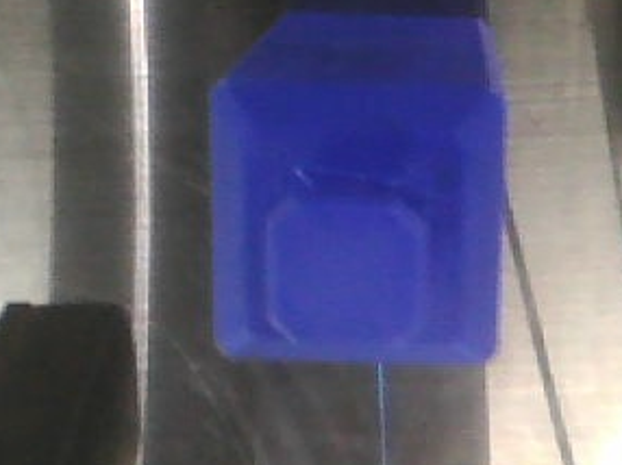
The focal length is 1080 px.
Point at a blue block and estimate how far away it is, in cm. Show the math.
Location: (355, 122)
Edge pixels: (214, 184), (503, 191)
Size in the image = √((503 - 214)² + (191 - 184)²) = 289 px
Real size ≈ 4.3 cm
Distance from the camera = focal length · real size / size in the image = 1080 · 4.3 / 289 = 16.1 cm
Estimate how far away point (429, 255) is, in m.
0.160
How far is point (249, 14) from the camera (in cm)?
23.4
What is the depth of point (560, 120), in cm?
23.6
